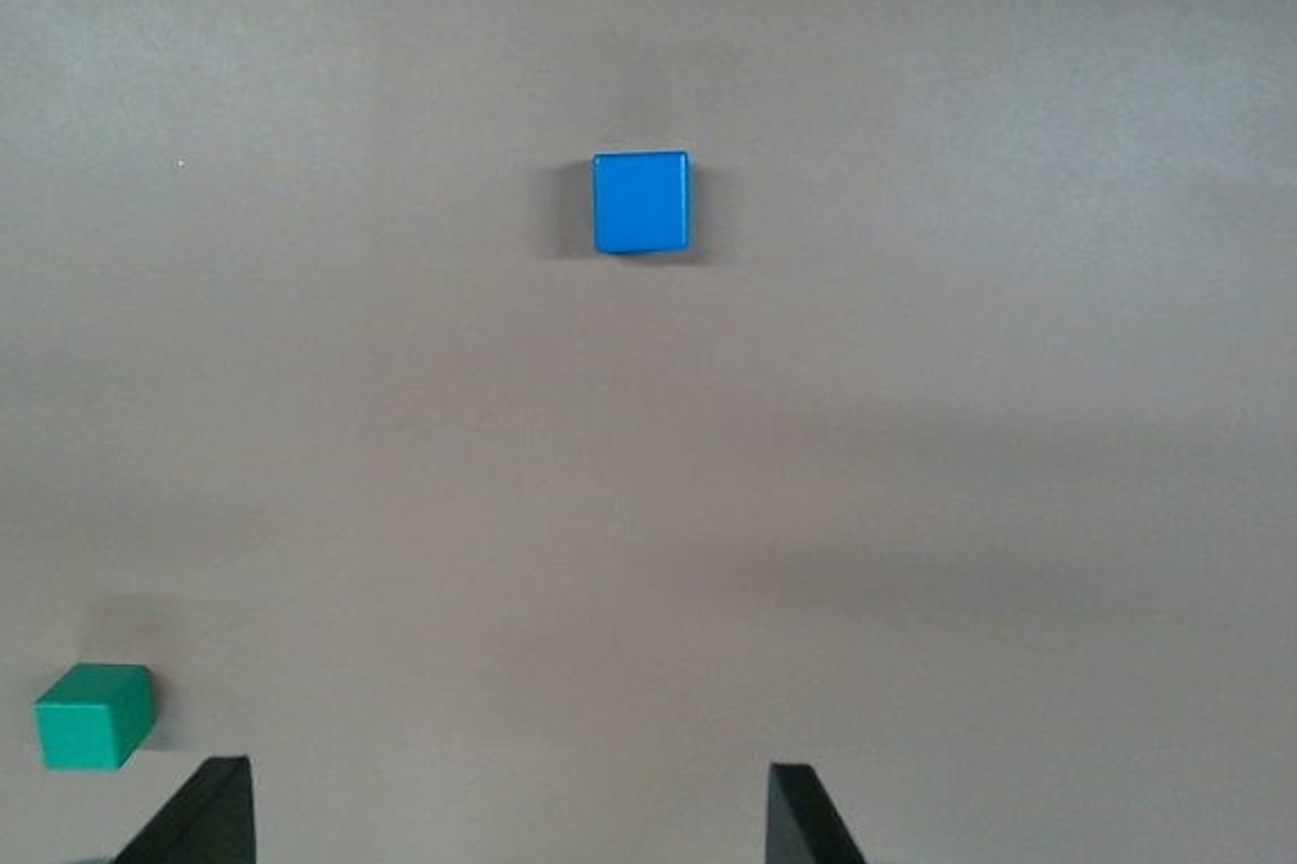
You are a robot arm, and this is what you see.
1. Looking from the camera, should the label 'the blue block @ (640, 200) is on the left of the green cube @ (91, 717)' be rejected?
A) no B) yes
B) yes
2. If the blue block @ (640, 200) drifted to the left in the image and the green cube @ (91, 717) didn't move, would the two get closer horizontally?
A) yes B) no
A) yes
